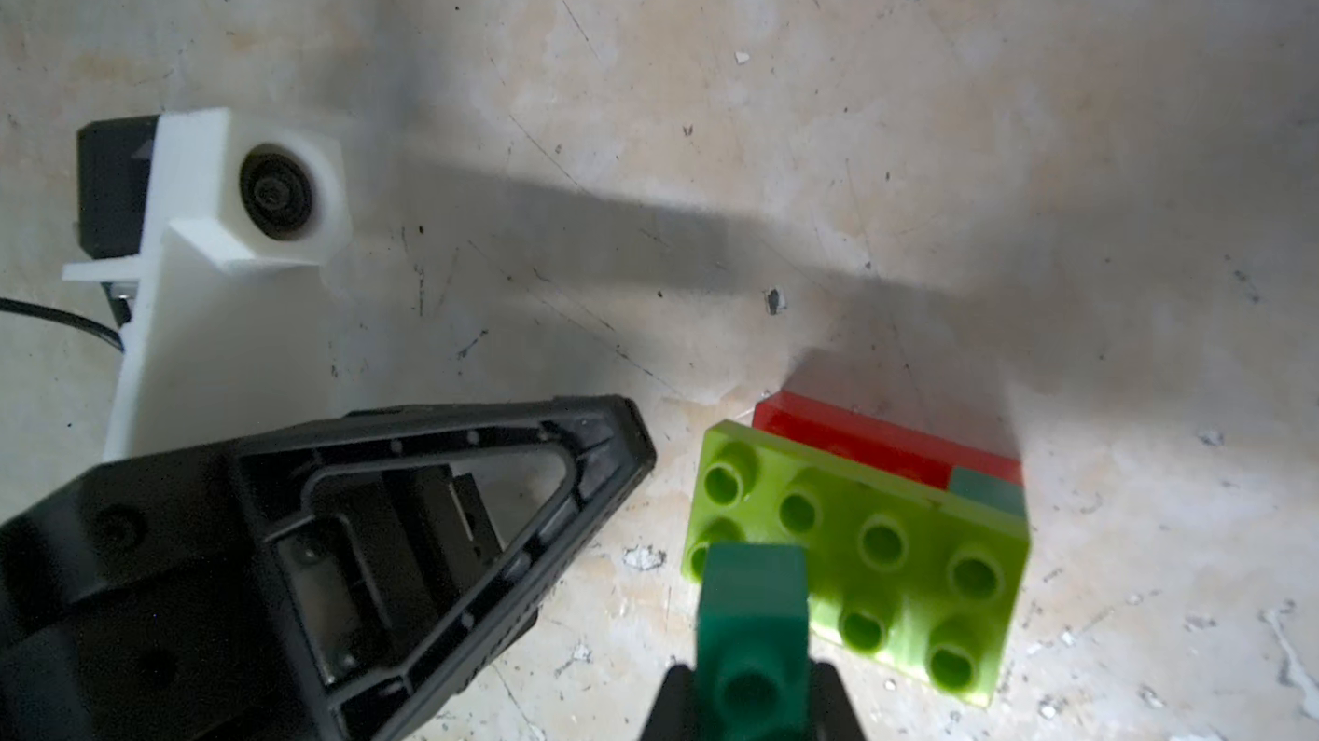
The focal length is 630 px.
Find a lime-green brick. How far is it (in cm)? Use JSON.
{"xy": [913, 555], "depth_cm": 11.3}
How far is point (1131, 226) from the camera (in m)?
0.14
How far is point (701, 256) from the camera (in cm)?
17.9
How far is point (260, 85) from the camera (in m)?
0.24
